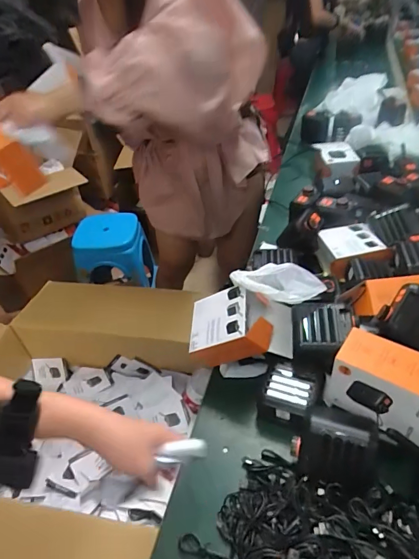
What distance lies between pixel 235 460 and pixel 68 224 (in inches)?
63.86

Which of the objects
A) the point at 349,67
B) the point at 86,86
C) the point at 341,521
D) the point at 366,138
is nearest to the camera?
the point at 341,521

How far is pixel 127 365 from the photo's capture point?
0.89 metres

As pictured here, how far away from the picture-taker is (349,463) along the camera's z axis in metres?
0.50

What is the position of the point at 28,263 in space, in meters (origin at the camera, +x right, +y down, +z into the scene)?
(-0.812, -0.070, 1.722)

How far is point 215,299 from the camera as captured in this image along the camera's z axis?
2.092 ft

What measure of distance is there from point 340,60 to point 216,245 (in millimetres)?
1394

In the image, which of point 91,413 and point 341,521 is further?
point 341,521

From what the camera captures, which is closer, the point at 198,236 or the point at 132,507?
the point at 132,507

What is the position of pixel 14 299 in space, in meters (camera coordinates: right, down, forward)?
(-0.907, 0.094, 1.784)

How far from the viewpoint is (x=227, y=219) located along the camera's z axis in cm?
117.2

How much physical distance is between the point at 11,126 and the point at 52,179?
3.358 ft

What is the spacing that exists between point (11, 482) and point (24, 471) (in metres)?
0.01

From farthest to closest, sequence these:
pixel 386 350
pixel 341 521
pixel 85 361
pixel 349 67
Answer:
1. pixel 349 67
2. pixel 85 361
3. pixel 386 350
4. pixel 341 521

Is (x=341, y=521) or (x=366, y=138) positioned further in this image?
(x=366, y=138)

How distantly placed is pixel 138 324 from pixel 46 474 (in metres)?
0.33

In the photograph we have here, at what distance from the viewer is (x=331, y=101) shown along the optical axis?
151.8cm

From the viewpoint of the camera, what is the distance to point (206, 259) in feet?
7.26

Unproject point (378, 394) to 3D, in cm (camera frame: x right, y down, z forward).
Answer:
(20.8, 14.1, 47.3)

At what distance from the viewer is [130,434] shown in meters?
0.37

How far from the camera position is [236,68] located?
2.359ft

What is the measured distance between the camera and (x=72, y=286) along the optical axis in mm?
968

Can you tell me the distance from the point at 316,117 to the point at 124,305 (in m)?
0.94
